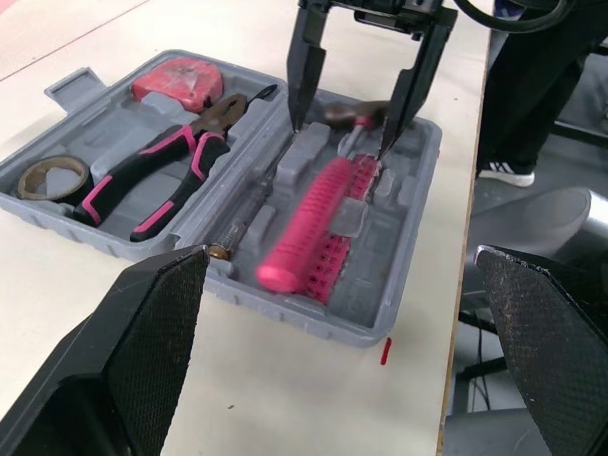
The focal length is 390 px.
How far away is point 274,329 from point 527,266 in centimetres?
14.3

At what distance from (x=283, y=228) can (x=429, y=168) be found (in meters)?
0.11

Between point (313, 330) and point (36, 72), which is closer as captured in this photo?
point (313, 330)

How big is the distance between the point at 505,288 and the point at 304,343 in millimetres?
128

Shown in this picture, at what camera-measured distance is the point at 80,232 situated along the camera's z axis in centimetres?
21.4

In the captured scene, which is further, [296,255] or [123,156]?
[123,156]

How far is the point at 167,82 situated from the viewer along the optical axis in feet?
1.01

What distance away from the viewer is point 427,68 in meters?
0.21

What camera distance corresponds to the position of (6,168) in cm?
23.6

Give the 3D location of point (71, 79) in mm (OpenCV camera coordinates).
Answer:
(-164, -105, 276)

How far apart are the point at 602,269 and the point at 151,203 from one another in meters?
0.35

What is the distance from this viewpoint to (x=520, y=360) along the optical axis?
3.26 inches

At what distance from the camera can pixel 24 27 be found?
38.4 cm

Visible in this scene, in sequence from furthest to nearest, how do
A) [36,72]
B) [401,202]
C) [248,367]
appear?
[36,72] > [401,202] > [248,367]

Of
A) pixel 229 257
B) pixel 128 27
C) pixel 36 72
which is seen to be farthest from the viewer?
pixel 128 27

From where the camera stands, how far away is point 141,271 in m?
0.08

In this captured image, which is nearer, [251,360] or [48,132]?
[251,360]

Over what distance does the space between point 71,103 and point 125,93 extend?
42 mm

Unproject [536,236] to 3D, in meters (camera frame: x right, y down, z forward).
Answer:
(0.225, 0.008, 0.379)

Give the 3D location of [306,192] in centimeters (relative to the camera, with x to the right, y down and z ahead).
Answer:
(0.1, -2.4, 26.2)

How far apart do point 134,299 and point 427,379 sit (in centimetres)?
17.1

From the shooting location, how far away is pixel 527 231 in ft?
1.27

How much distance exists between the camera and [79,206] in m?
0.23
